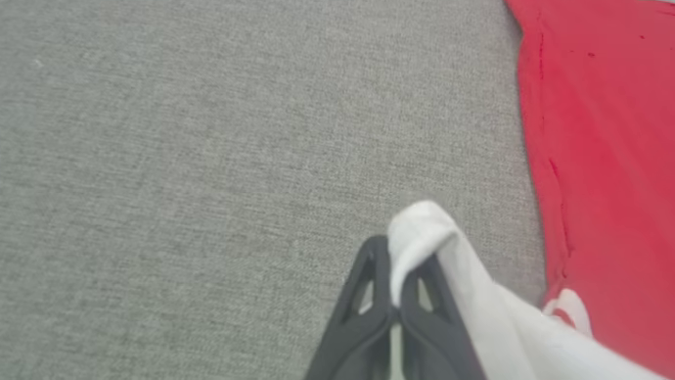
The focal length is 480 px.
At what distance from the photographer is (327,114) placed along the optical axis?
203mm

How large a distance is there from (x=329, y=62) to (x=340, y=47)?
0.014 m

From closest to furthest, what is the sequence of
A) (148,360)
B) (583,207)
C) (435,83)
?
(148,360) < (583,207) < (435,83)

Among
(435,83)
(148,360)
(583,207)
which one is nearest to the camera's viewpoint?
(148,360)

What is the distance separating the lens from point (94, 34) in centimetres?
22.6

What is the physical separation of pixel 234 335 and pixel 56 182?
0.273 ft

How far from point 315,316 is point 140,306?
0.051 meters

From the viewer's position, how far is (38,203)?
0.169m

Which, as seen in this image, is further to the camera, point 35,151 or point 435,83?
point 435,83

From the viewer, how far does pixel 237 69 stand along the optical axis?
0.714 feet

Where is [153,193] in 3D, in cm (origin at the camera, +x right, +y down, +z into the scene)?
(-6.2, 0.1, 17.3)

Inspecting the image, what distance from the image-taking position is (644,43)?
276 mm

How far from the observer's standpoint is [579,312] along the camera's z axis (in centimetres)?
14.9

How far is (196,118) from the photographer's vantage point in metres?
0.197

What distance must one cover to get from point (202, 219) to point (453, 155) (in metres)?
0.099

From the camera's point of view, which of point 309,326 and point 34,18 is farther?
point 34,18

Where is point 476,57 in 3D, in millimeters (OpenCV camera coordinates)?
(72, -69, 242)

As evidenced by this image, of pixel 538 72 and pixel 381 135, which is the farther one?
pixel 538 72

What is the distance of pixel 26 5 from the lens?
0.238 meters

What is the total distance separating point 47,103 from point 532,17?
0.802 ft

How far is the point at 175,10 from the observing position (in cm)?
24.4

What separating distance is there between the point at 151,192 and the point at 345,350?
124 mm

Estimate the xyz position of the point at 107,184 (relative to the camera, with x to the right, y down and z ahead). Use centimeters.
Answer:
(-7.7, -0.2, 17.5)
